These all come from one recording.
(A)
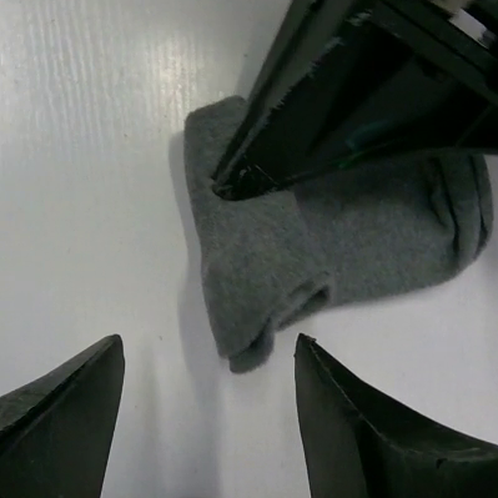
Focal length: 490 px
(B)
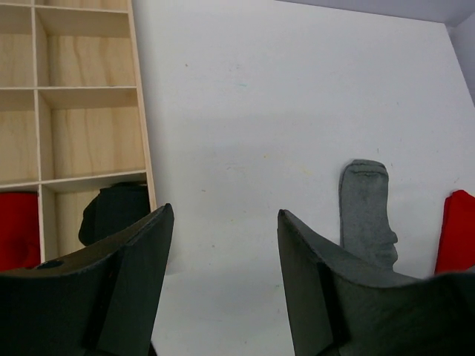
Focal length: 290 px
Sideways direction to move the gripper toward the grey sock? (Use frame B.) right
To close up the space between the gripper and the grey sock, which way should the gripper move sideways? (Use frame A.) right
